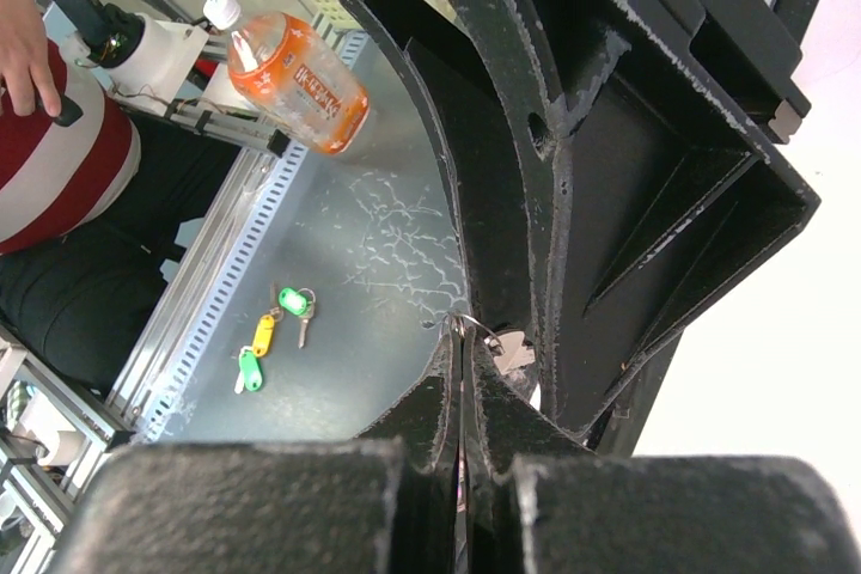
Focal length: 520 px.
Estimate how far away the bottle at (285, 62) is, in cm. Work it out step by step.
True span ≈ 9.7 cm
Opposite edges: (253, 102), (313, 29)
Apparent span = √((313 − 253)² + (102 − 29)²) = 94 px
Distance = focal length × true span ÷ apparent span = 520 × 9.7 ÷ 94 = 53.7 cm
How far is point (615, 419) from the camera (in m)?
0.429
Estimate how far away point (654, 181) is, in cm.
11.3
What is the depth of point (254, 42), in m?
0.508
